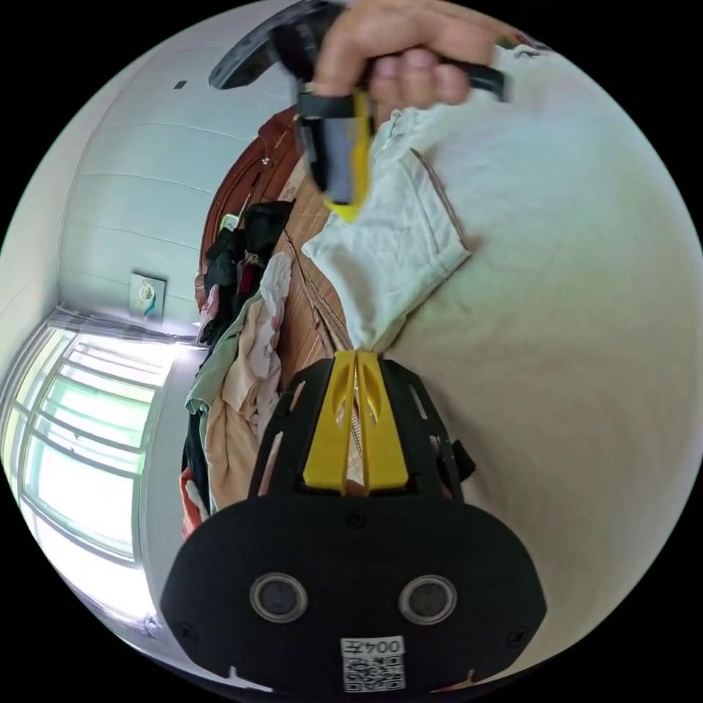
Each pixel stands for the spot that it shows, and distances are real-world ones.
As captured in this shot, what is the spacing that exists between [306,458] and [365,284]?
0.20m

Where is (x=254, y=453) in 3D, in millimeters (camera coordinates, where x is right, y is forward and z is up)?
(-192, 341, -180)

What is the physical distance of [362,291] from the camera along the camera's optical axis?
222 millimetres

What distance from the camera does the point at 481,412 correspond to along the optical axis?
0.345 feet

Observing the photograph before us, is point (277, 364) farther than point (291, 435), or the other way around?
point (277, 364)

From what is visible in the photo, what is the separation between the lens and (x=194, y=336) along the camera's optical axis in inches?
82.02

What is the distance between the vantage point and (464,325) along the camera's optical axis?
0.417ft

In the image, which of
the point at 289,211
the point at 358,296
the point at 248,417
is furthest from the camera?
the point at 289,211

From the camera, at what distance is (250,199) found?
140.3 cm

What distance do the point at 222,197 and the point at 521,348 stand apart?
2.37 m

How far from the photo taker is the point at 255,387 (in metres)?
0.38

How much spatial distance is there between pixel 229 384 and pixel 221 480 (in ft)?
0.64

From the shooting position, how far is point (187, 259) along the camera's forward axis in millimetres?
1645

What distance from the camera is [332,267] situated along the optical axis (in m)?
0.29

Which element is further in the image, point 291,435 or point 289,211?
point 289,211

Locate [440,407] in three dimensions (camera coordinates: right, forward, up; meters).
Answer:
(0.056, 0.127, -0.032)

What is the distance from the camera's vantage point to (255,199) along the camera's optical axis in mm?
1412

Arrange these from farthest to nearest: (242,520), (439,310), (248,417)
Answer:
(248,417) → (439,310) → (242,520)

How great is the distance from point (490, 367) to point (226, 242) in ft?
6.02

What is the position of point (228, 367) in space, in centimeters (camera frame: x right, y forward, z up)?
(-27.9, 40.5, -2.1)

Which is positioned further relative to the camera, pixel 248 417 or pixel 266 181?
pixel 266 181

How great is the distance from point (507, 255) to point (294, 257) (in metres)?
0.65

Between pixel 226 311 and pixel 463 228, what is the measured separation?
131.4cm
